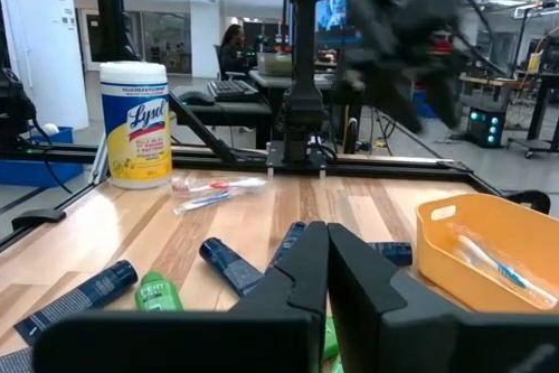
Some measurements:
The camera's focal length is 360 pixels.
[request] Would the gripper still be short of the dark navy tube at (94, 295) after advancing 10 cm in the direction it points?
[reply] Yes
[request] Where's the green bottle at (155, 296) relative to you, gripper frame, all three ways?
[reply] 13.8 cm to the left, 16.9 cm down and 18.0 cm forward
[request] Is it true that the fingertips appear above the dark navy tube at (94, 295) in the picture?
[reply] Yes
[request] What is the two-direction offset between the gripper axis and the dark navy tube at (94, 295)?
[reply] 20.1 cm to the left and 17.5 cm down
